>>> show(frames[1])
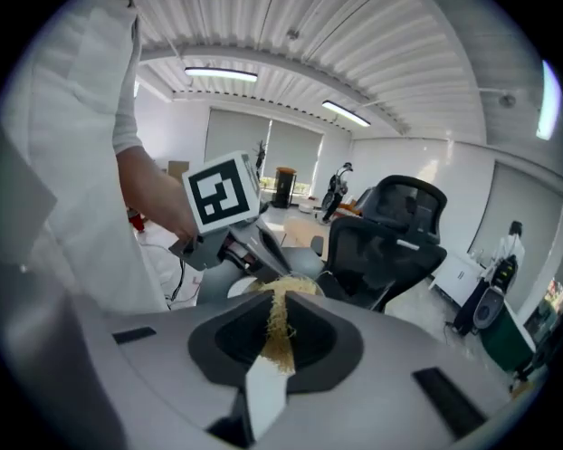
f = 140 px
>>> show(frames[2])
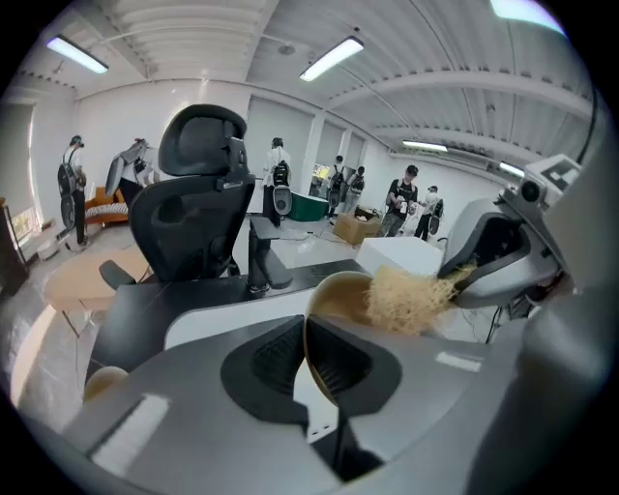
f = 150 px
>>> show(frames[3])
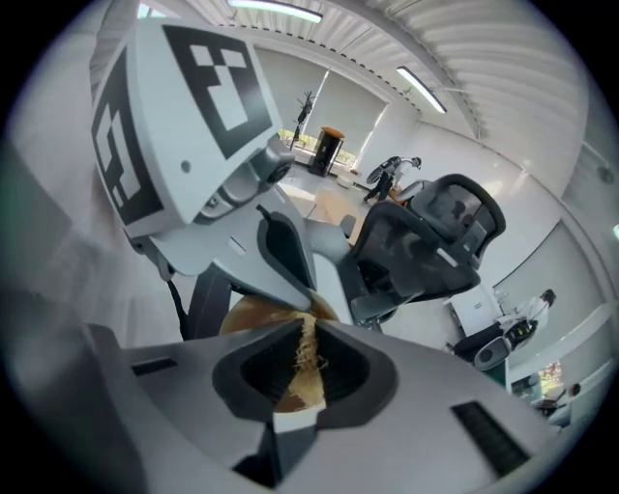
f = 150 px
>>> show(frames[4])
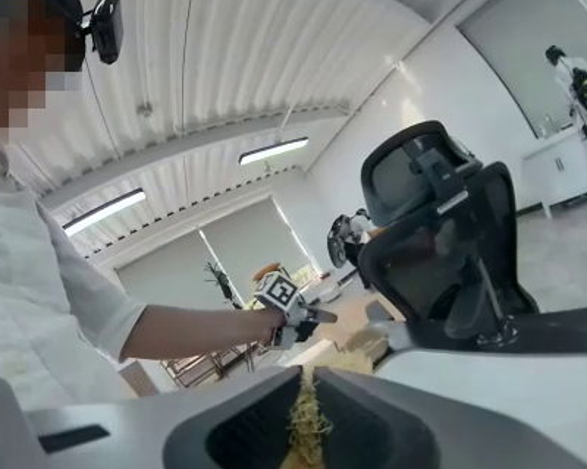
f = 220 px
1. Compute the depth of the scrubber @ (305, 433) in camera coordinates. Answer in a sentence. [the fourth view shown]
From where the picture was taken, the scrubber @ (305, 433) is about 0.3 ft away.
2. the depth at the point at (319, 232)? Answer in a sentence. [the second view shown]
The camera sees the point at (319, 232) at a depth of 9.8 ft.
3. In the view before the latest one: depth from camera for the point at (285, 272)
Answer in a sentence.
From the lens, the point at (285, 272) is about 0.4 ft away.
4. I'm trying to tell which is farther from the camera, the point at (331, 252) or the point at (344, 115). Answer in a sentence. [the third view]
Looking at the point at (331, 252) and the point at (344, 115), the one further back is the point at (344, 115).
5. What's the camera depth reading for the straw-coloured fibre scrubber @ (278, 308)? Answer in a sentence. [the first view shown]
Measured from the camera, the straw-coloured fibre scrubber @ (278, 308) is 0.3 ft away.
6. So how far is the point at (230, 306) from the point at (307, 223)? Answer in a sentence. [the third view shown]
The real-world distance between the point at (230, 306) and the point at (307, 223) is approximately 1.4 ft.
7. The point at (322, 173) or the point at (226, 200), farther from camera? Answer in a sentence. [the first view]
Looking at the point at (322, 173) and the point at (226, 200), the one further back is the point at (322, 173).
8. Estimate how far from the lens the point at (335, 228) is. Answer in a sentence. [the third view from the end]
The distance between the lens and the point at (335, 228) is 10.1 ft.
